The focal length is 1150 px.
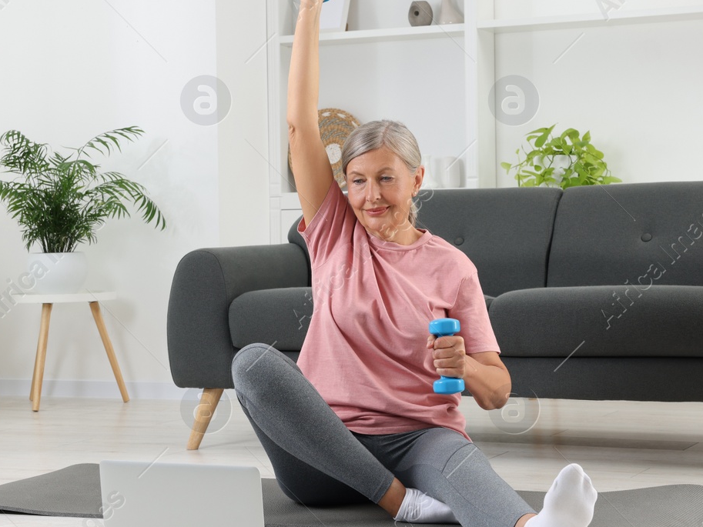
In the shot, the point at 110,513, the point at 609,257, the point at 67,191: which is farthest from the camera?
the point at 67,191

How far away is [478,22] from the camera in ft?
15.1

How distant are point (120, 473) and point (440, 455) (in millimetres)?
571

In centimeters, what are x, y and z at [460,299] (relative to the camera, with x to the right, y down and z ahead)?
(19, 6, 203)

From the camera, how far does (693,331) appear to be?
2.71 m

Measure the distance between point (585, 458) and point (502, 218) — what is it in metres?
0.88

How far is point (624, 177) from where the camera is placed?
4.61 metres

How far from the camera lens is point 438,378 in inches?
81.9

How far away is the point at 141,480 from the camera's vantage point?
1681mm

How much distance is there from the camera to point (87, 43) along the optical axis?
182 inches

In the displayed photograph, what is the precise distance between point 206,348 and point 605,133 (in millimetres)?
2186

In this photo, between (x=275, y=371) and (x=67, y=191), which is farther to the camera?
(x=67, y=191)

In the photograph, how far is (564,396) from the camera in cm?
289

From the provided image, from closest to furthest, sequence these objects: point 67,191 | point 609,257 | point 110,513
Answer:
point 110,513 < point 609,257 < point 67,191

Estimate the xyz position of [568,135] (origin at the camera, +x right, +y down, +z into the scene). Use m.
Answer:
(0.85, -0.50, 4.46)

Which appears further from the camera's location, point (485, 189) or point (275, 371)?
point (485, 189)

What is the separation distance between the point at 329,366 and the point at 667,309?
1053mm

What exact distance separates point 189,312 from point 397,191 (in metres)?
1.30

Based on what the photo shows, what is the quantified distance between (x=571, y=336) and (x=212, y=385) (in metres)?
1.00

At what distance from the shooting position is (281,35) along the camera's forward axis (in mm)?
4906

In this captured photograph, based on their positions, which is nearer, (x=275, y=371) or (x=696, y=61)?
(x=275, y=371)

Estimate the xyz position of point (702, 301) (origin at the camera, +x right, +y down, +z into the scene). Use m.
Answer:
(0.83, 0.09, 2.71)

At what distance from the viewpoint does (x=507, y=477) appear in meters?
2.68
